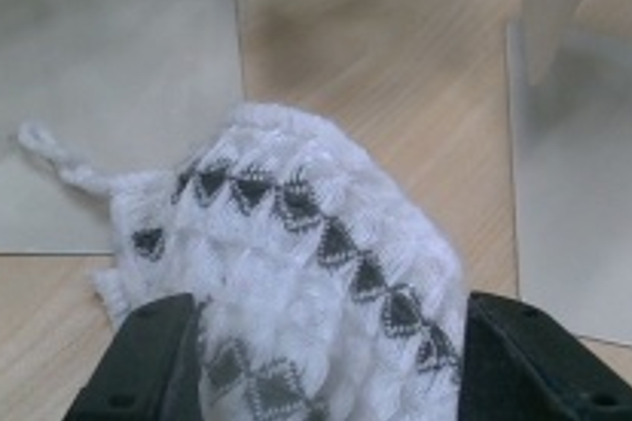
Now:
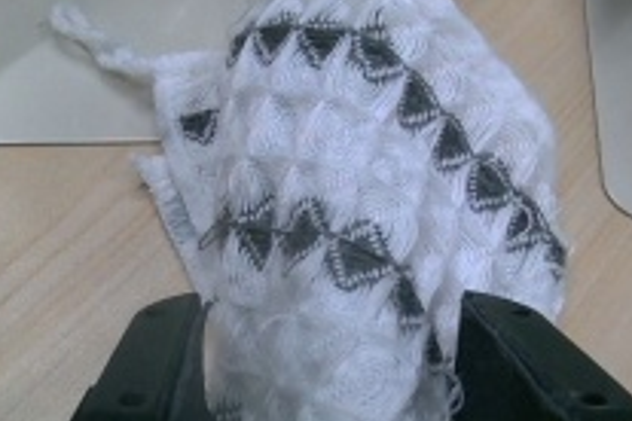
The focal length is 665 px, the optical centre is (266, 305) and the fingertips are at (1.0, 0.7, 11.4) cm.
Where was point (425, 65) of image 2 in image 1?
[345, 210]
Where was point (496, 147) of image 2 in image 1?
[409, 279]
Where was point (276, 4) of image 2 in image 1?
[215, 150]
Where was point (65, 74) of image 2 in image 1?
[30, 186]
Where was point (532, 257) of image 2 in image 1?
[439, 379]
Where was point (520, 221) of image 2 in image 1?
[428, 348]
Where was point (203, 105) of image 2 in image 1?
[155, 221]
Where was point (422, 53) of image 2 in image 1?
[341, 201]
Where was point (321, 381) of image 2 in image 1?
out of view
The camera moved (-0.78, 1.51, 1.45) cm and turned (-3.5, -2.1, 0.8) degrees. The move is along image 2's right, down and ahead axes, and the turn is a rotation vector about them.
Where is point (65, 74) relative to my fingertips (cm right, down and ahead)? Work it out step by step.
Same point in image 1: (30, 186)
Lens distortion: small
Without the rotation = (30, 186) rotated by (3.5, 2.1, -0.8) degrees = (52, 148)
Shift in y = 148 - 74 = 74 px
Pixels from centre = 148 - 305 = -157 px
Depth = (focal length · move down - pixels from centre · move ahead) / shift = (665 · 1.51 - (-157) · 1.45) / 74 = (1004.15 - (-227.65)) / 74 = 1231.8 / 74 = 16.6 cm
Right of the camera = (x - centre x) · depth / focal length = (65 - 266) · 16.6 / 665 = -5.0 cm
Down from the camera = (y - centre y) · depth / focal length = (74 - 305) · 16.6 / 665 = -5.8 cm
Offset = (right, down, depth) - fingertips = (-5.0, -5.8, 16.6) - (1.0, 0.7, 11.4) = (-6.0, -6.5, 5.2) cm
Would closing now pinch that exact spot? no
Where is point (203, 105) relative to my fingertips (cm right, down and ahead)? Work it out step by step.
Same point in image 1: (155, 221)
Lens distortion: small
Without the rotation = (155, 221) rotated by (3.5, 2.1, -0.8) degrees = (178, 181)
Shift in y = 181 - 105 = 76 px
Pixels from centre = 181 - 305 = -124 px
Depth = (focal length · move down - pixels from centre · move ahead) / shift = (665 · 1.51 - (-124) · 1.45) / 76 = (1004.15 - (-179.8)) / 76 = 1183.95 / 76 = 15.6 cm
Right of the camera = (x - centre x) · depth / focal length = (203 - 266) · 15.6 / 665 = -1.5 cm
Down from the camera = (y - centre y) · depth / focal length = (105 - 305) · 15.6 / 665 = -4.7 cm
Offset = (right, down, depth) - fingertips = (-1.5, -4.7, 15.6) - (1.0, 0.7, 11.4) = (-2.5, -5.4, 4.2) cm
Would closing now pinch that exact spot? no
